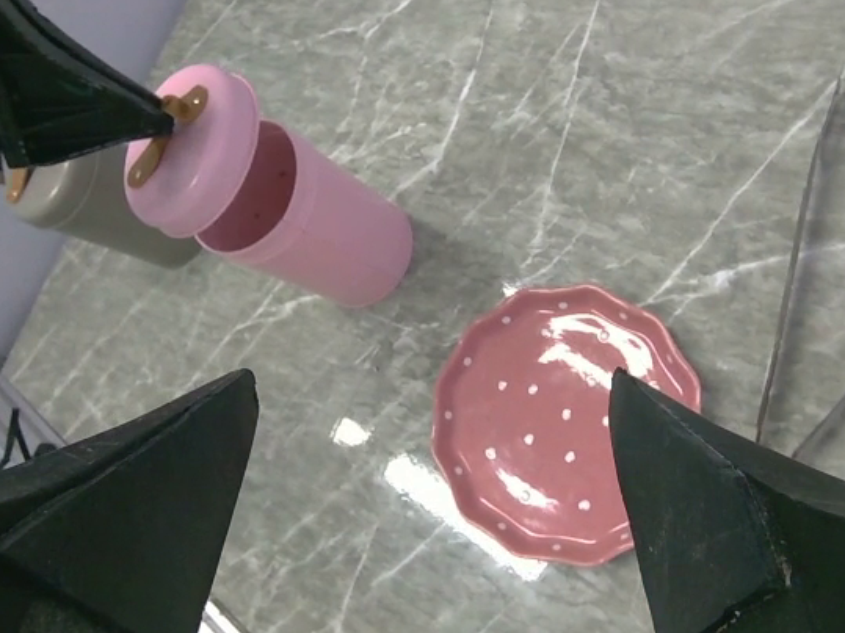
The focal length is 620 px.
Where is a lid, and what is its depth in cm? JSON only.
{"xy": [193, 187], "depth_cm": 35.2}
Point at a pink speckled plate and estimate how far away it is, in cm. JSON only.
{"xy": [521, 423], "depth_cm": 45.9}
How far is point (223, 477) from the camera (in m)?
0.13
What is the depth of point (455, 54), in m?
0.58
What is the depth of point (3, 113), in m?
0.29
